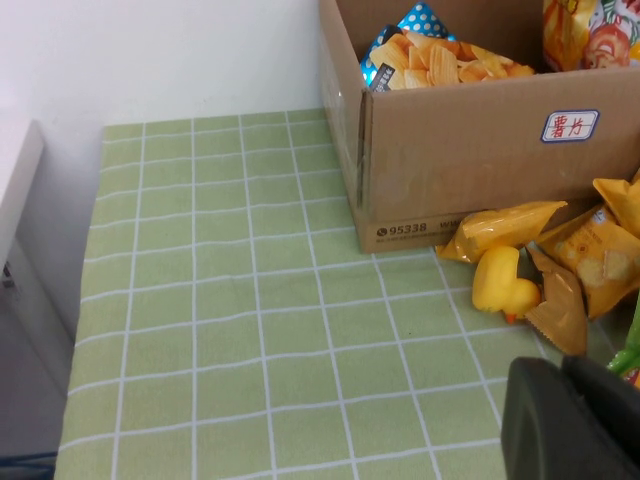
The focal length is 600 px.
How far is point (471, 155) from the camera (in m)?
0.424
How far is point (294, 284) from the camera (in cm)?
47.3
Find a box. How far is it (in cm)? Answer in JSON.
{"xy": [434, 155], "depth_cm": 41.9}
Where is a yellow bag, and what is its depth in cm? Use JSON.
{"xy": [516, 225], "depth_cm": 43.6}
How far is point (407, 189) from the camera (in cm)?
44.0
